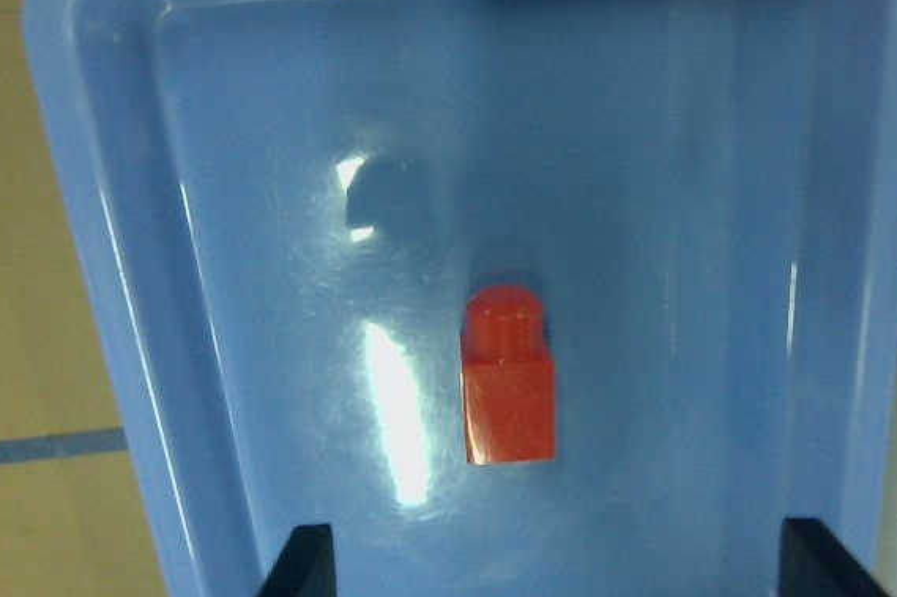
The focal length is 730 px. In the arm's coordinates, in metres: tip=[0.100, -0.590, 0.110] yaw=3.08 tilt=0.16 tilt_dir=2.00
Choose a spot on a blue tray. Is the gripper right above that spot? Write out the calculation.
Blue tray: pixel (226, 210)
Where the gripper would land: (516, 389)
Gap right in the picture ≈ -0.095 m
Gap up in the picture ≈ 0.058 m
Picture right, in the arm's axes = (cos(yaw), sin(yaw)) = (cos(3.08), sin(3.08)) = (-0.998, 0.062)
Picture up, in the arm's axes = (-sin(yaw), cos(yaw)) = (-0.062, -0.998)
Move = gap right × picture right + gap up × picture up = -0.095 × (-0.998, 0.062) + 0.058 × (-0.062, -0.998) = (0.091, -0.064) m
Goal = tip + move = (0.100, -0.590) + (0.091, -0.064) = (0.191, -0.654) m
Length of the move = √(0.091² + (-0.064)²) = 0.111 m
Lined up (within 0.02 m)? 0.111 ≥ 0.02, so no
